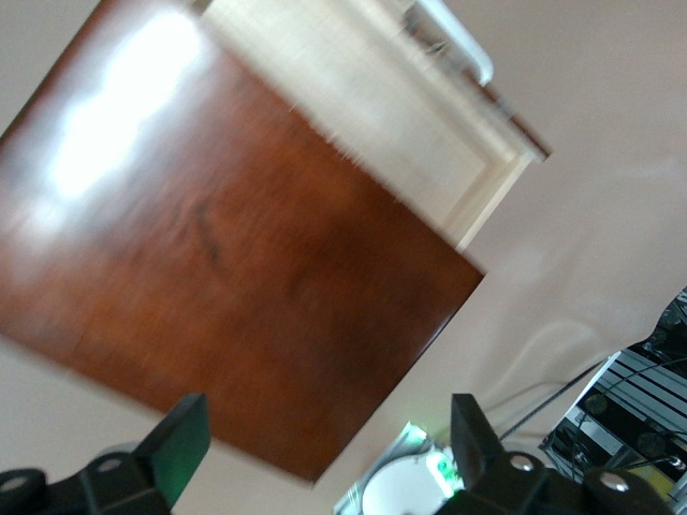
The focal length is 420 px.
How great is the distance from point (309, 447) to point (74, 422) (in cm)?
34.7

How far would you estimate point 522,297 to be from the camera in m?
0.650

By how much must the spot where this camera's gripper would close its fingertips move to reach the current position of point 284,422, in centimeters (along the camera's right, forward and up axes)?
(-4.3, 19.4, -7.6)

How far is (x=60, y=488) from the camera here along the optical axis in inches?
4.10

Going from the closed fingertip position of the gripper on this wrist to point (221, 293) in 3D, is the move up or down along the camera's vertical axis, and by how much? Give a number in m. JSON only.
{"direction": "up", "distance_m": 0.039}

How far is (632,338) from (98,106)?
2.792 feet

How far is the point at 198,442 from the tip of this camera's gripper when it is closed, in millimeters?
47

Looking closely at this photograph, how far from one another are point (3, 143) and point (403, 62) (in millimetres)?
416

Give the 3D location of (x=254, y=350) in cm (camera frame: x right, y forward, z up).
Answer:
(-7.4, 33.3, -7.1)

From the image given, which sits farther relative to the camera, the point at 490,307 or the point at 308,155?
the point at 490,307

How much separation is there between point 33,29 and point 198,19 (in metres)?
0.272

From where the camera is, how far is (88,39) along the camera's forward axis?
9.94 inches

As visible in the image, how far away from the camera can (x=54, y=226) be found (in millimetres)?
274

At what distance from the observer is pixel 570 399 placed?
735 millimetres

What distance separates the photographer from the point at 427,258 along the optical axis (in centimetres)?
35.3

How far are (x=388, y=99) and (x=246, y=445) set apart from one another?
41.7 cm

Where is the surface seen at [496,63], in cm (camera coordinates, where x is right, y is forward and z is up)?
(19.6, 54.1, 26.0)

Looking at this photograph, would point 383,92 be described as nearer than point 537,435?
Yes

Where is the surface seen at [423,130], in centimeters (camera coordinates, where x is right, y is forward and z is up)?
(9.9, 53.8, 17.1)

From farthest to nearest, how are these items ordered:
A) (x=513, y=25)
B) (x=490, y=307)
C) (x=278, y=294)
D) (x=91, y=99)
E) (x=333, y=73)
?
(x=490, y=307), (x=513, y=25), (x=333, y=73), (x=278, y=294), (x=91, y=99)

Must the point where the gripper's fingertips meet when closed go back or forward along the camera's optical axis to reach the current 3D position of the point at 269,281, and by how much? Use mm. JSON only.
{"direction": "forward", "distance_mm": 158}

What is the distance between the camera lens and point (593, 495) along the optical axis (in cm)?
9.4

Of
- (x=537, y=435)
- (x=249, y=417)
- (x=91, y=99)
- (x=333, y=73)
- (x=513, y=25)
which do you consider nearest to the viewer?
(x=91, y=99)

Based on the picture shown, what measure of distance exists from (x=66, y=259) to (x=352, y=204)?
0.671 feet

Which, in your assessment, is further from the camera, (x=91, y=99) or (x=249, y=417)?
(x=249, y=417)

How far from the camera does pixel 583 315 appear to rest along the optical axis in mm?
691

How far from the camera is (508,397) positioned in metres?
0.697
